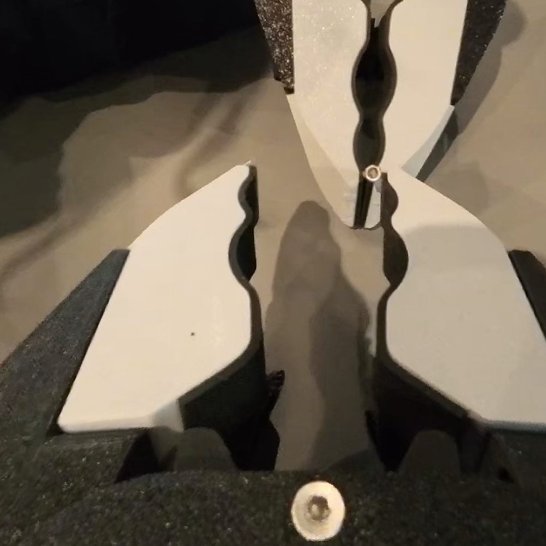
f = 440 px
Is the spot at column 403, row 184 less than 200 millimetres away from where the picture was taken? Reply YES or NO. YES
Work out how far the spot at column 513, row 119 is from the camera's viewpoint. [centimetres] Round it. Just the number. 17
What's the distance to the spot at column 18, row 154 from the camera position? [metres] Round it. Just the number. 0.28
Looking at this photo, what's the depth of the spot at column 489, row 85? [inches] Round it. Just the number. 7
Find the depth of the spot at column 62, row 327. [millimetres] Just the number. 81
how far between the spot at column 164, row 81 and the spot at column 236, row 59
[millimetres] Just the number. 48
